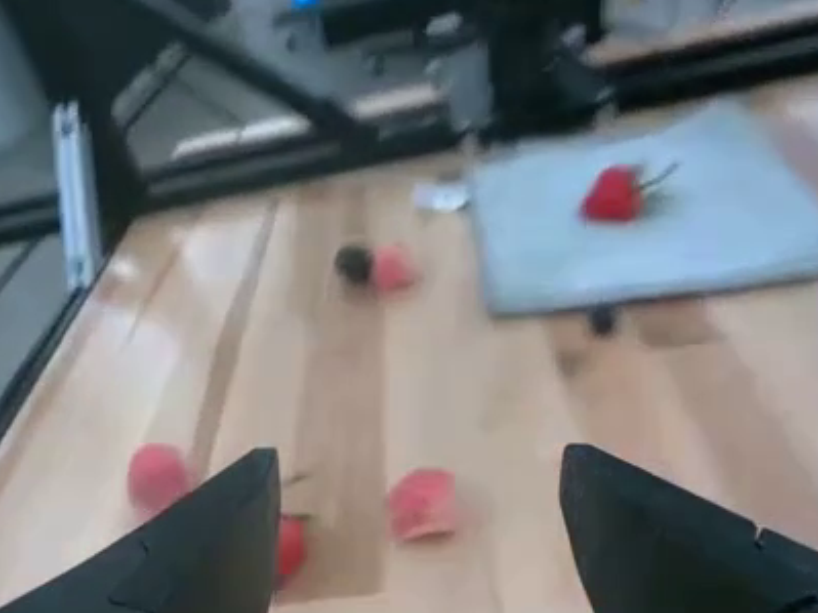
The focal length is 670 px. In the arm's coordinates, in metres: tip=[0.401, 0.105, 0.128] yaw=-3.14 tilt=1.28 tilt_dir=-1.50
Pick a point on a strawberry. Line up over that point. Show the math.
Strawberry: at (614, 193)
Where the gripper would land: below the picture
Gap right in the picture ≈ 0.119 m
Gap up in the picture ≈ 0.296 m
Picture right, in the arm's axes = (cos(yaw), sin(yaw)) = (cos(-3.14), sin(-3.14)) = (-1.000, -0.002)
Picture up, in the arm's axes = (-sin(yaw), cos(yaw)) = (0.002, -1.000)
Move = gap right × picture right + gap up × picture up = 0.119 × (-1.000, -0.002) + 0.296 × (0.002, -1.000) = (-0.118, -0.296) m
New position = tip + move = (0.401, 0.105) + (-0.118, -0.296) = (0.283, -0.191) m
Length of the move = √((-0.118)² + (-0.296)²) = 0.319 m
Lined up before the move (within 0.02 m)? 0.319 ≥ 0.02, so no
